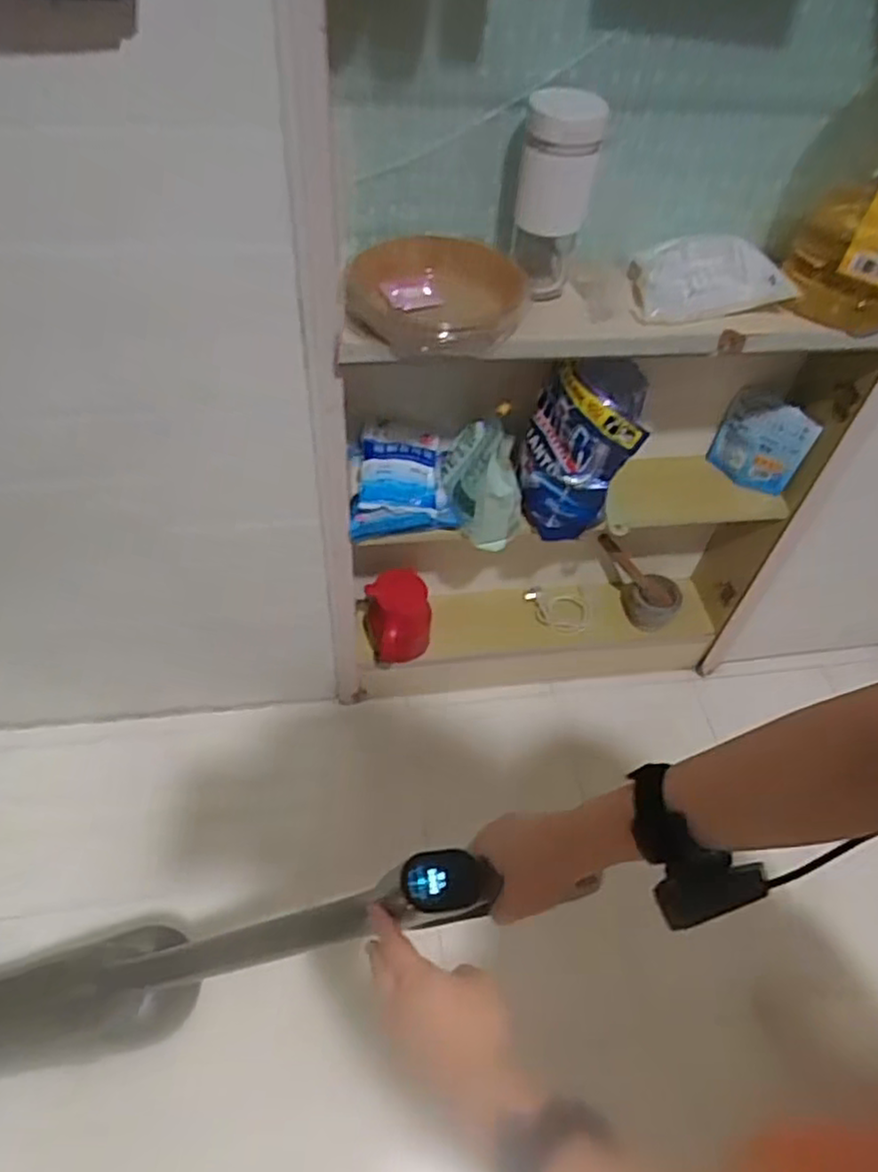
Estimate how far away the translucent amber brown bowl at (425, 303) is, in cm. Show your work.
Endpoints: (345, 298), (527, 291)
Real span ≈ 20.8 cm
Apparent span = √((527 - 345)² + (298 - 291)²) = 182 px
Focal length ≈ 700 px
Distance from the camera = focal length × real span / apparent span = 700 × 20.8 / 182 = 80.0 cm
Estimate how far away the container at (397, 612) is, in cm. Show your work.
Endpoints: (397, 569), (397, 664)
Real span ≈ 17.5 cm
Apparent span = 664 - 569 = 95 px
Distance from the camera = focal length × real span / apparent span = 700 × 17.5 / 95 = 128.9 cm
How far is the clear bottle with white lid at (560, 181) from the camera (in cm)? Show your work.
Endpoints: (571, 87), (538, 300)
Real span ≈ 24.3 cm
Apparent span = √((571 - 538)² + (300 - 87)²) = 216 px
Distance from the camera = focal length × real span / apparent span = 700 × 24.3 / 216 = 78.8 cm
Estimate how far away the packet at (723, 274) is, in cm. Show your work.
Endpoints: (633, 296), (782, 270)
Real span ≈ 17.6 cm
Apparent span = √((782 - 633)² + (296 - 270)²) = 151 px
Distance from the camera = focal length × real span / apparent span = 700 × 17.6 / 151 = 81.6 cm
